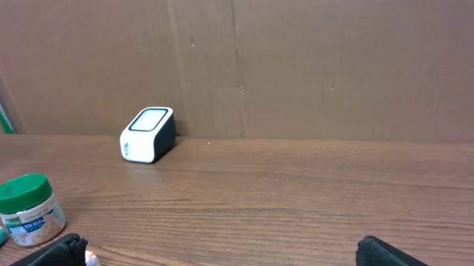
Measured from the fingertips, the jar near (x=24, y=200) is 15 inches away.
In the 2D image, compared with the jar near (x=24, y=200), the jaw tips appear lower.
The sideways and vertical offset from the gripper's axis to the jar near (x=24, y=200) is 11 inches left and 5 inches down.
